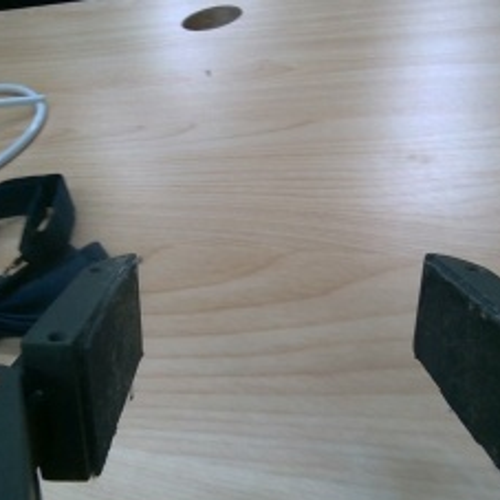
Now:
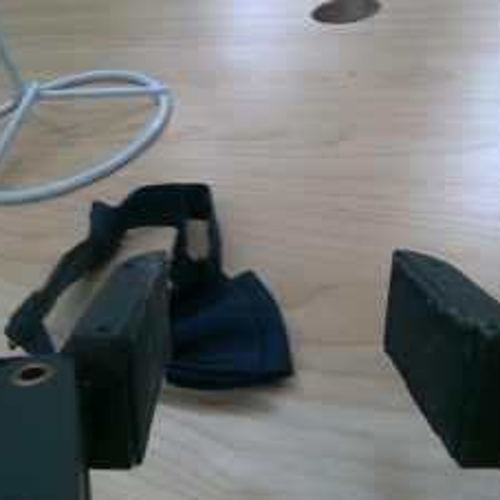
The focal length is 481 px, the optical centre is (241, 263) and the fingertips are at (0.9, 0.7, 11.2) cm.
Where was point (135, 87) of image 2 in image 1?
[14, 98]
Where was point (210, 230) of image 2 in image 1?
[58, 212]
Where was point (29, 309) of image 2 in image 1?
out of view
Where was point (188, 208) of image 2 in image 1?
[47, 195]
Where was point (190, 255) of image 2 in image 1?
[40, 235]
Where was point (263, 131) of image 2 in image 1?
[126, 127]
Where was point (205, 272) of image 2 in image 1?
[52, 246]
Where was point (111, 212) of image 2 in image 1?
out of view
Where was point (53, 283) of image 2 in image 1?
out of view
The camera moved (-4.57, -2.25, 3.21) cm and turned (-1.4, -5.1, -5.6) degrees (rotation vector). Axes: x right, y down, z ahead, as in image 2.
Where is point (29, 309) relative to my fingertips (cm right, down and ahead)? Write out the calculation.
In image 1: out of view, so can't triangulate
Depth by eye ≈ 15.4 cm
Right of the camera = (x − centre x) × depth ÷ focal length = (29 − 241) × 15.4 ÷ 481 = -6.8 cm
Down from the camera = (y − centre y) × depth ÷ focal length = (309 − 263) × 15.4 ÷ 481 = 1.5 cm
Offset = (right, down, depth) − fingertips = (-6.8, 1.5, 15.4) − (0.9, 0.7, 11.2) = (-7.7, 0.8, 4.2) cm
Between the fingers? no
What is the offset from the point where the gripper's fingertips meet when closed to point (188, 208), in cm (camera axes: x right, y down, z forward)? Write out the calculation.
In image 1: (47, 195)
Lens distortion: small
With the camera's turn undone = (47, 195) rotated by (1.4, 5.1, 5.6) degrees = (102, 169)
Parallax in x = 102 − 188 = -86 px
Pixels from centre = 102 − 241 = -139 px
Depth = (focal length × move right − pixels from centre × move ahead) ÷ parallax = (481 × (-4.57) − (-139) × 3.21) ÷ (-86) = (-2198.17 − (-446.19)) ÷ (-86) = -1751.98 ÷ (-86) = 20.4 cm
Right of the camera = (x − centre x) × depth ÷ focal length = (188 − 241) × 20.4 ÷ 481 = -2.2 cm
Down from the camera = (y − centre y) × depth ÷ focal length = (208 − 263) × 20.4 ÷ 481 = -2.3 cm
Offset = (right, down, depth) − fingertips = (-2.2, -2.3, 20.4) − (0.9, 0.7, 11.2) = (-3.1, -3.0, 9.2) cm
Between the fingers? no
